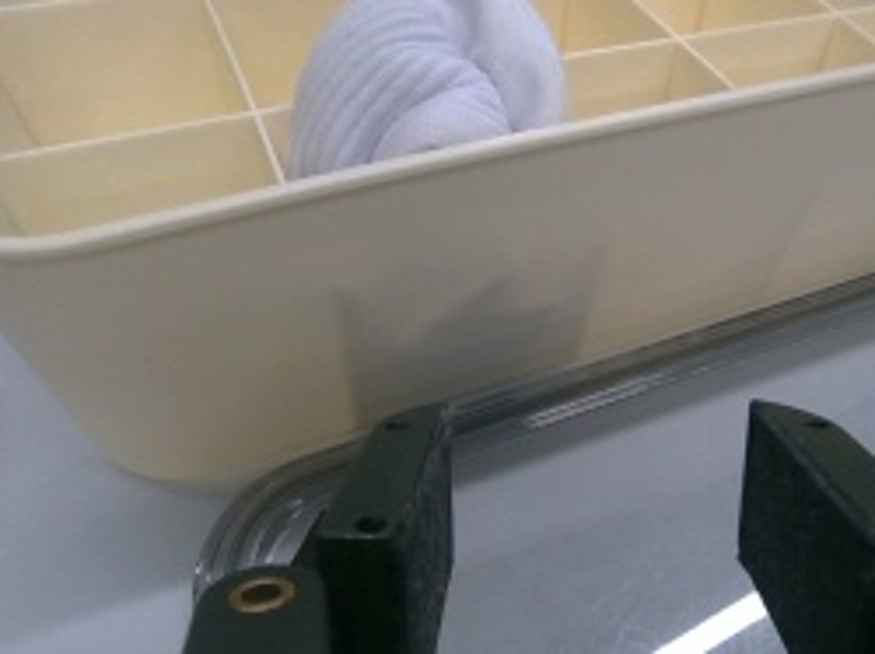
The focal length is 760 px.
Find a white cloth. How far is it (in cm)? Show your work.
Location: (432, 71)
Edges: (300, 94), (550, 42)
Size in pixels = √((550 − 300)² + (94 − 42)²) = 255 px
Actual size ≈ 5.5 cm
Distance = focal length × actual size ÷ size in pixels = 760 × 5.5 ÷ 255 = 16.4 cm
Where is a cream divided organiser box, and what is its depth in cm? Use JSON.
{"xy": [803, 141], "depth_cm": 15.8}
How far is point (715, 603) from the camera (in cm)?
16.3
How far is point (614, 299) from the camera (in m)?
0.176
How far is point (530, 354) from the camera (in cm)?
17.9
